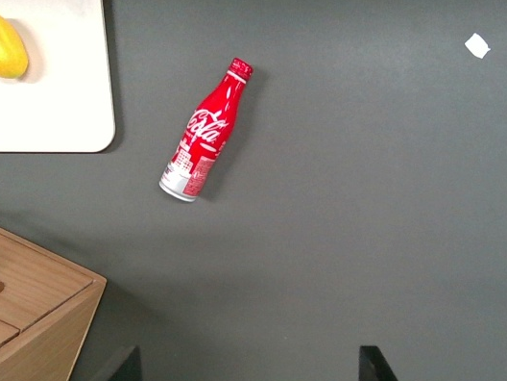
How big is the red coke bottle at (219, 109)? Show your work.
True span ≈ 18.5 cm
Edge pixels: (173, 196), (244, 63)
Apparent span = √((244 − 173)² + (196 − 63)²) = 151 px
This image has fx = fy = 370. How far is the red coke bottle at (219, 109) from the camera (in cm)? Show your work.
Depth = focal length × true span / apparent span = 370 × 18.5 / 151 = 45.3 cm
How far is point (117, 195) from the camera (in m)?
0.53
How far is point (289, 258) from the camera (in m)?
0.53
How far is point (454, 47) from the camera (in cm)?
45.4
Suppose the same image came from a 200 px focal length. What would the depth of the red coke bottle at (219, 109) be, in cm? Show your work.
Depth = focal length × true span / apparent span = 200 × 18.5 / 151 = 24.5 cm
